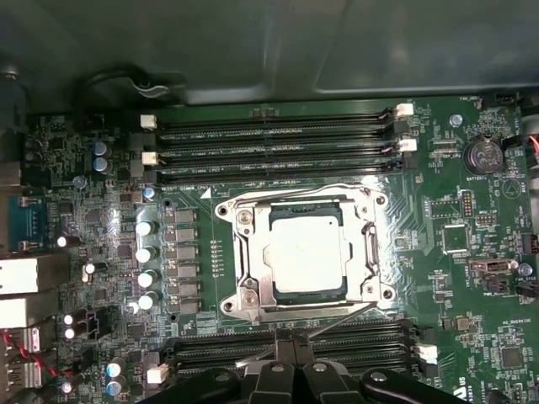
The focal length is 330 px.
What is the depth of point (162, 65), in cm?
15.8
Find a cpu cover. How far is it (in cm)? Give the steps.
Pixel: (245, 257)
Endpoints: (234, 259), (379, 246)
Apparent span = √((379 − 234)² + (259 − 246)²) = 146 px
Real span ≈ 8.4 cm
Distance = focal length × real span / apparent span = 330 × 8.4 / 146 = 19.0 cm
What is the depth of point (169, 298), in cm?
19.1
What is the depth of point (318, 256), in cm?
18.9
